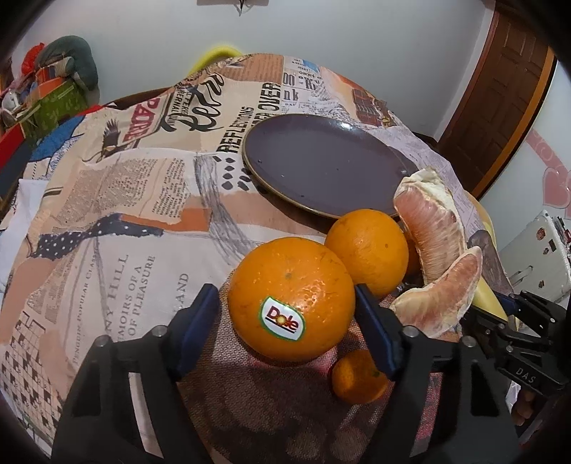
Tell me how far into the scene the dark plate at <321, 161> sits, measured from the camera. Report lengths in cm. 23.4 centimeters
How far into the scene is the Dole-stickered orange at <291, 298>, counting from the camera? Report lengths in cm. 8.5 centimeters
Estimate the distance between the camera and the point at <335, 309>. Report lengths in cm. 8.8 centimeters
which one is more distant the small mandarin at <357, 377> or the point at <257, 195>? The point at <257, 195>
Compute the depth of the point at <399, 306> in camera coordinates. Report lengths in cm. 11.3 centimeters
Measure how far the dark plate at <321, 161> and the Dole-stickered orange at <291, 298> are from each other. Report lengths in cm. 18.5 centimeters
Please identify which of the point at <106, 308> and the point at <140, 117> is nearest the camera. The point at <106, 308>
